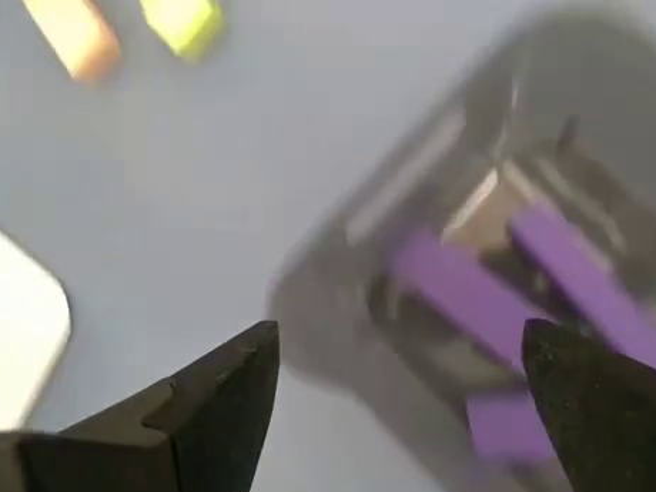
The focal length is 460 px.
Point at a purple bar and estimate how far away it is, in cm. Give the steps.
Position in the image: (544, 233)
Edge pixels: (577, 307), (611, 277)
Size in pixels = √((611 − 577)² + (307 − 277)²) = 45 px
Actual size ≈ 1.7 cm
Depth = focal length × actual size ÷ size in pixels = 460 × 1.7 ÷ 45 = 17.4 cm
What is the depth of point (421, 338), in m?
0.216
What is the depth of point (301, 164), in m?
0.234
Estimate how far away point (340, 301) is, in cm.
22.8
